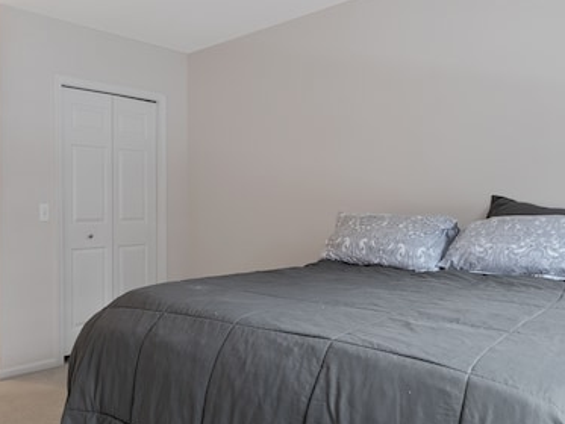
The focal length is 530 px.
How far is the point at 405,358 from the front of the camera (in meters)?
1.19

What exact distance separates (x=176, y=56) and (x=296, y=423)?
3.70 meters

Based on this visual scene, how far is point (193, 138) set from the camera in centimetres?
441

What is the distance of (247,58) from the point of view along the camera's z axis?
3.99 meters

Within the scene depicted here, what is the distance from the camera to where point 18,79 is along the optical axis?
3.26 metres

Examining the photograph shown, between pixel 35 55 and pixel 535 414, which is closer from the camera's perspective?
pixel 535 414

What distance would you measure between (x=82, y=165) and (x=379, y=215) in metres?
2.15

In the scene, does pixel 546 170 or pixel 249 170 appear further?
pixel 249 170

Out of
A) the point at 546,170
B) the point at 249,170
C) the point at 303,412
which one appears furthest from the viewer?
the point at 249,170

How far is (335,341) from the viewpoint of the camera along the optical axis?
1305 mm

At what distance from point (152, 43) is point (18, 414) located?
282 cm

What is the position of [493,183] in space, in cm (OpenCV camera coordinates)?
(108, -15, 288)

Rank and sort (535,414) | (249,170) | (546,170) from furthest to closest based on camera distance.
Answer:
(249,170), (546,170), (535,414)

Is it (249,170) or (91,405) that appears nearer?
(91,405)

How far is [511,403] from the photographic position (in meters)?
1.04

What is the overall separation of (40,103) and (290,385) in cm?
290

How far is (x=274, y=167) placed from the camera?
3836 mm

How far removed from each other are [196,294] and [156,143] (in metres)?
2.72

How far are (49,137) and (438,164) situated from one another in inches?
98.3

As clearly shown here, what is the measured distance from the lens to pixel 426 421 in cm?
110

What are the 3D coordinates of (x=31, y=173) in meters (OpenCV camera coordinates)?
(-1.67, -0.26, 3.35)

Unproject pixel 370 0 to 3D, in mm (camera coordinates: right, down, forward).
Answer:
(535, -1309, 3310)

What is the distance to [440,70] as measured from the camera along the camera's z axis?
120 inches
